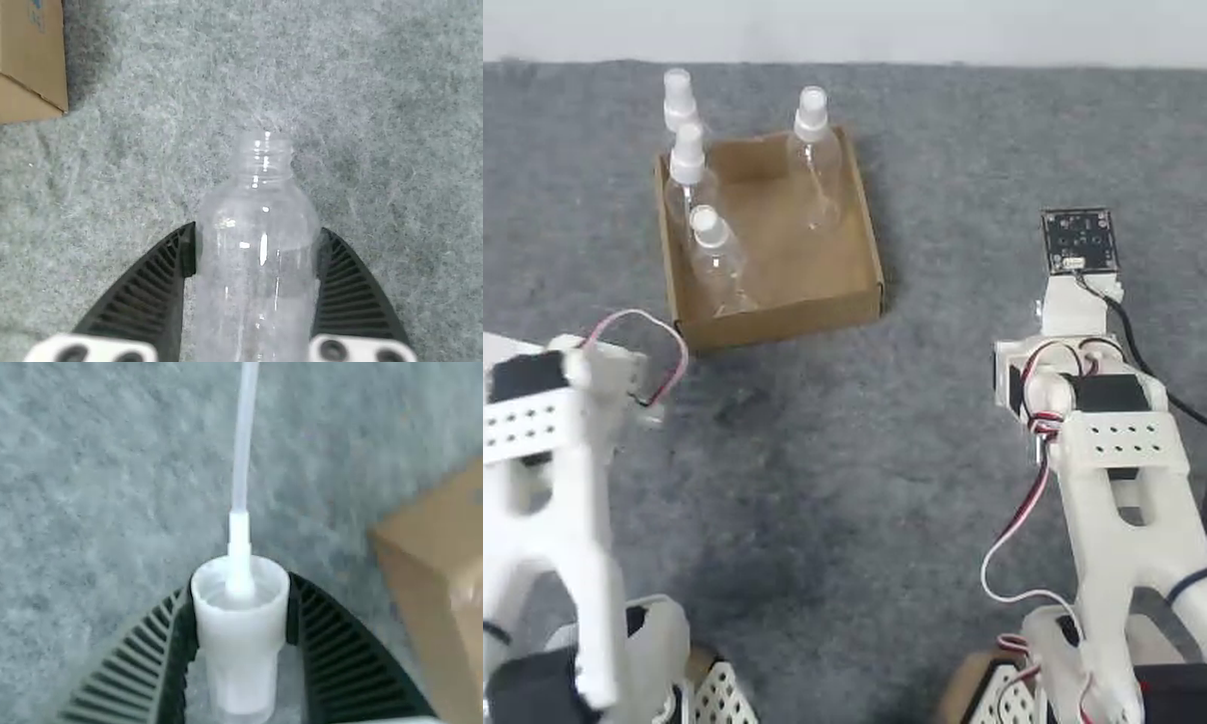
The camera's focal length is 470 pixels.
distance from camera to the spot at pixel <82, 560>: 16.4cm
distance from camera to the spot at pixel <73, 490>: 15.6cm
distance from camera to the spot at pixel <351, 484>: 17.2cm
